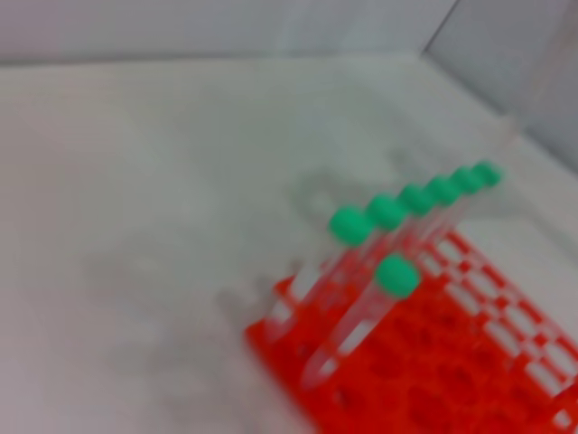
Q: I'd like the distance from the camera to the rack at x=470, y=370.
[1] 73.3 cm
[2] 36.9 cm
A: 2
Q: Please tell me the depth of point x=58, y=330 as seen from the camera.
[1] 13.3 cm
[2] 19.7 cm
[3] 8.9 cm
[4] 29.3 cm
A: 4
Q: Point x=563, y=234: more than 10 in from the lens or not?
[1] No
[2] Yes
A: 2
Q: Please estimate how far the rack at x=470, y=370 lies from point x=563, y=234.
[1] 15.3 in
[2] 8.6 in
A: 1
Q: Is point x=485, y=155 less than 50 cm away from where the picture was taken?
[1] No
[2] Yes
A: 1
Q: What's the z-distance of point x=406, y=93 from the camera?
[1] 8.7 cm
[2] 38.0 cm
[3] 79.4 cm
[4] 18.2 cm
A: 3
